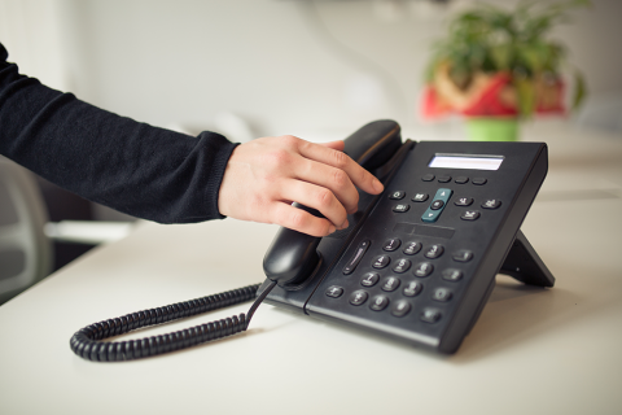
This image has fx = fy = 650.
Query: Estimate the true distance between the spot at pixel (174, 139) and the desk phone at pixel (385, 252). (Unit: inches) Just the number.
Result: 9.2
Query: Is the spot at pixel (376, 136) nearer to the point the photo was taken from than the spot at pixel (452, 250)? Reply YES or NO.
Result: NO
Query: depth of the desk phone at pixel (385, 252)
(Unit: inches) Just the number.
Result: 21.1
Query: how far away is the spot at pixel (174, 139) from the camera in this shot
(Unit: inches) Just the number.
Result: 24.4
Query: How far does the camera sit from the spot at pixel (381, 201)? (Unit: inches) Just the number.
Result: 23.4
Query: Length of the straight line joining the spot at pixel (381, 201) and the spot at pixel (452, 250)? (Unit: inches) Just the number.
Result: 4.3
